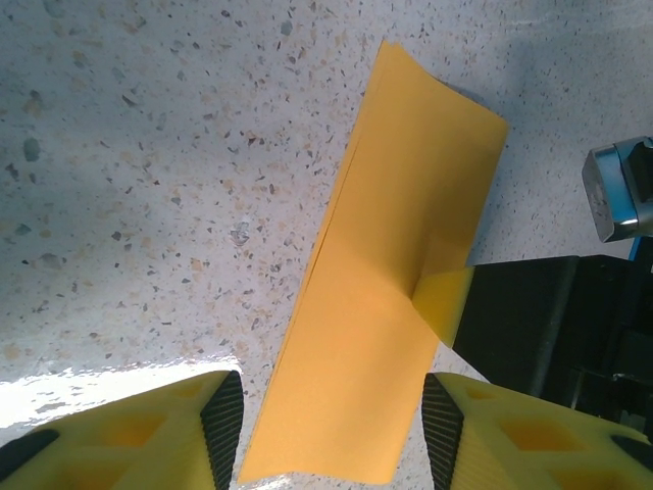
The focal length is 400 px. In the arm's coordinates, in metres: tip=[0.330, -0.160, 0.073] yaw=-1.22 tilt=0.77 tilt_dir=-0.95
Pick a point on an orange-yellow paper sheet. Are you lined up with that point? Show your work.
Orange-yellow paper sheet: at (424, 147)
Going straight down, the gripper lands at: (207, 304)
Gap right in the image ≈ 0.118 m
Gap up in the image ≈ 0.049 m
Image right, in the arm's axes = (cos(yaw), sin(yaw)) = (cos(-1.22), sin(-1.22)) = (0.344, -0.939)
Image up, in the arm's axes = (-sin(yaw), cos(yaw)) = (0.939, 0.344)
Move = gap right × image right + gap up × image up = 0.118 × (0.344, -0.939) + 0.049 × (0.939, 0.344) = (0.087, -0.094) m
Target = tip + move = (0.330, -0.160) + (0.087, -0.094) = (0.417, -0.254) m
Distance to move = √(0.087² + (-0.094)²) = 0.128 m
Lined up (within 0.02 m)? 0.128 ≥ 0.02, so no
